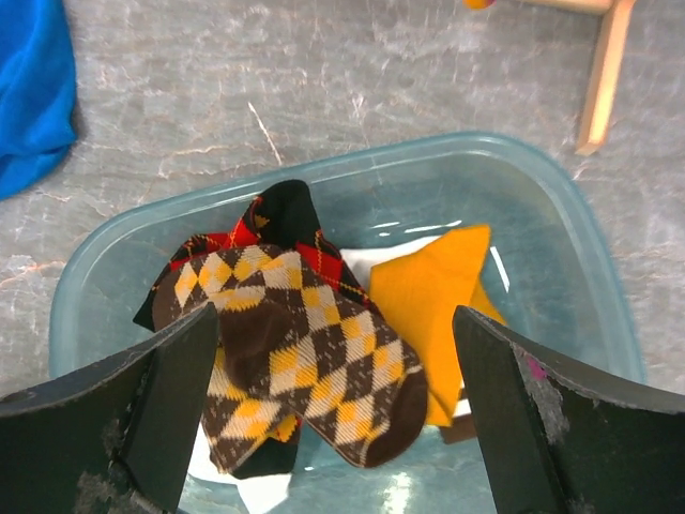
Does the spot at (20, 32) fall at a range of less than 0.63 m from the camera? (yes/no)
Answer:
Yes
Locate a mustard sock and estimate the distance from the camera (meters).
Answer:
(428, 288), 0.30 m
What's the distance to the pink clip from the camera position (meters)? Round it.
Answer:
No pink clip visible
